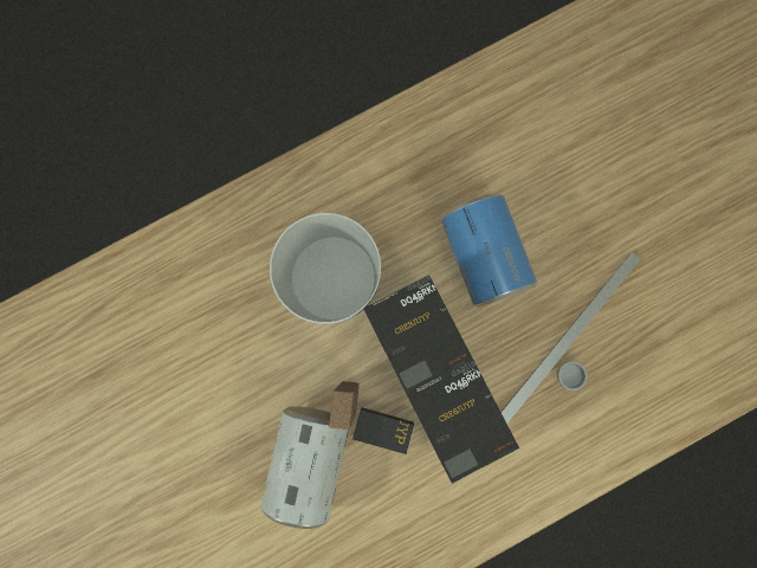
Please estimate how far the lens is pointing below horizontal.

84 degrees

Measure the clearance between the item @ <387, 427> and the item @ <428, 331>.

0.8 cm

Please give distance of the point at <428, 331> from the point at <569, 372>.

21.5 cm

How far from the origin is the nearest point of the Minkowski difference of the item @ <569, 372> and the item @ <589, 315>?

0.5 cm

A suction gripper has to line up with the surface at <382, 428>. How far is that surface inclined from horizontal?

0 degrees

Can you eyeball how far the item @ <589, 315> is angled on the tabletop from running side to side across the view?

50 degrees

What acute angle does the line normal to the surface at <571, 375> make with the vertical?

0 degrees

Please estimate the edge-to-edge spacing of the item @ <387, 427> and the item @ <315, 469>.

0.9 cm

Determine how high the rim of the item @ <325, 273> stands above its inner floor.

9.0 cm

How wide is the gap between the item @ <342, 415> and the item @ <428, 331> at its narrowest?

4.3 cm

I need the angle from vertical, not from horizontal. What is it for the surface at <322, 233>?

7 degrees

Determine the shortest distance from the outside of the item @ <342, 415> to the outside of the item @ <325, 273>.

6.4 cm

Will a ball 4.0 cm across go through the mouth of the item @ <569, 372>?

no

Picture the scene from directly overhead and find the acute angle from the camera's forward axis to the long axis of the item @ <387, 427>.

70 degrees

